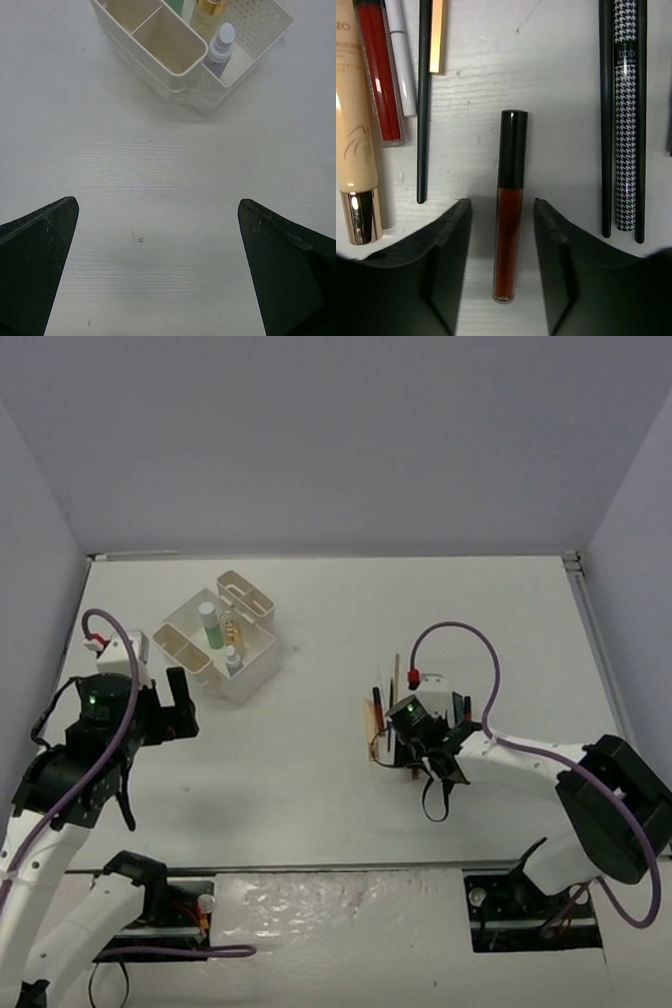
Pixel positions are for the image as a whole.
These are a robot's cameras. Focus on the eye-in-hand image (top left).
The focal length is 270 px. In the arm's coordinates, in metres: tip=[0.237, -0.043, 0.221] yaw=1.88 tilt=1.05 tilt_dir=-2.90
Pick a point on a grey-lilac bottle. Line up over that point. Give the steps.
Grey-lilac bottle: pixel (220, 49)
Where the gripper would land: (144, 211)
Error right in the image ≈ 0.074 m
Error up in the image ≈ 0.173 m
Image right, in the arm's axes = (cos(yaw), sin(yaw)) = (cos(1.88), sin(1.88)) = (-0.304, 0.953)
Image up, in the arm's axes = (-sin(yaw), cos(yaw)) = (-0.953, -0.304)
Move = error right × image right + error up × image up = 0.074 × (-0.304, 0.953) + 0.173 × (-0.953, -0.304) = (-0.187, 0.018) m
New position = tip + move = (0.237, -0.043) + (-0.187, 0.018) = (0.050, -0.025) m
Distance to move = √((-0.187)² + 0.018²) = 0.188 m
Lined up to begin with (within 0.02 m)? 0.188 ≥ 0.02, so no
